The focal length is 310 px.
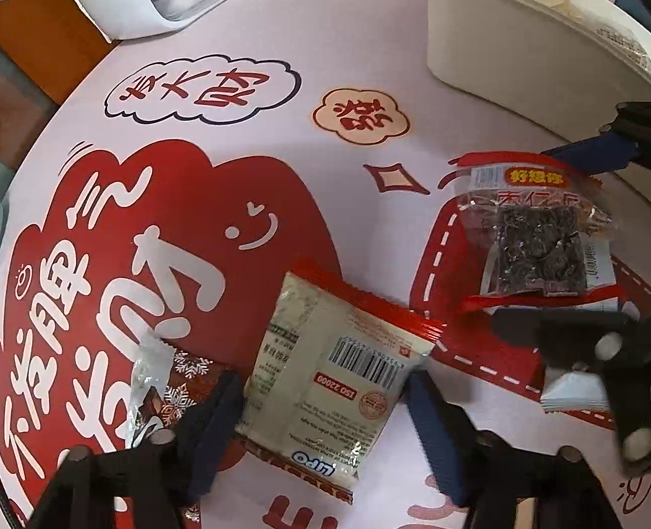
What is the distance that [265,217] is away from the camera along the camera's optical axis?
150 mm

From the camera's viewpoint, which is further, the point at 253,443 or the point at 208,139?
the point at 208,139

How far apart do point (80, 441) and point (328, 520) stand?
154mm

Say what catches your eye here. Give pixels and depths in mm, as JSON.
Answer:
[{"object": "mat", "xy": [322, 59], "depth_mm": 190}, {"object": "cracker packet", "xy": [331, 375], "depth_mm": 115}, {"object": "brown snowflake wrapper", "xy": [171, 385], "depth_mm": 118}]

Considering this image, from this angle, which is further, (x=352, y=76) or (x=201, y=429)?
(x=352, y=76)

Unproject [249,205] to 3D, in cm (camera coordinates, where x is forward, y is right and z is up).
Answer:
(15.3, -3.8, 3.1)

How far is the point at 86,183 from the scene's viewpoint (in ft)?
0.603

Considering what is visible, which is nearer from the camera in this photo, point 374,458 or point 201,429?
point 201,429

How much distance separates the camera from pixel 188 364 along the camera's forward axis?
125 millimetres

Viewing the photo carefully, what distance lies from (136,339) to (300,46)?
0.235 metres

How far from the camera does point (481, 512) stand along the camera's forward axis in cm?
4.3

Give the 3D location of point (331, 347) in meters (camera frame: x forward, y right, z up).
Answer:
(0.118, 0.002, -0.032)

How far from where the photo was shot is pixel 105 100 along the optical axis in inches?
8.84

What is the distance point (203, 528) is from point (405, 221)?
0.596 ft

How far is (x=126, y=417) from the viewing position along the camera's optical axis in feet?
0.405

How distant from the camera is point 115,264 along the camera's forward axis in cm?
15.3

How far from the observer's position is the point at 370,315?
12.1 centimetres

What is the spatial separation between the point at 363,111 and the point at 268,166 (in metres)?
0.066
